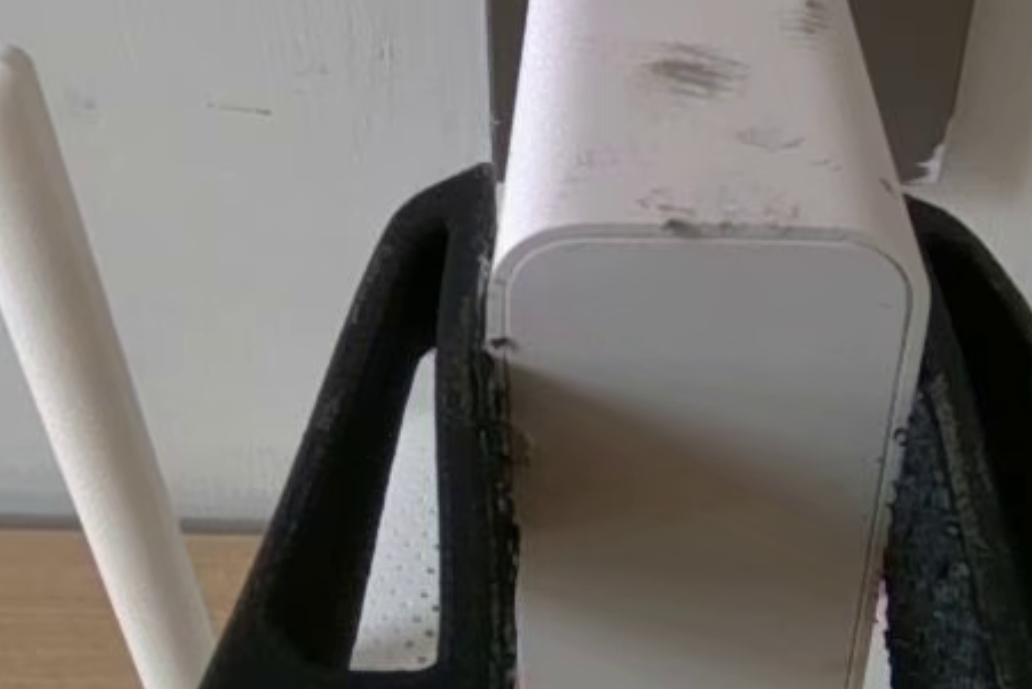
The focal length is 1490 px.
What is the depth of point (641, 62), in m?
0.12
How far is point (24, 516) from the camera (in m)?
0.35
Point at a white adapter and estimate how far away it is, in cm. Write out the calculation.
Position in the image: (705, 268)
Opposite edges: (504, 365), (918, 365)
Size in the image = 918 - 504 = 414 px
True size ≈ 2.8 cm
Depth = focal length * true size / size in the image = 1490 * 2.8 / 414 = 10.1 cm
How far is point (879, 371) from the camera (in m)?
0.10
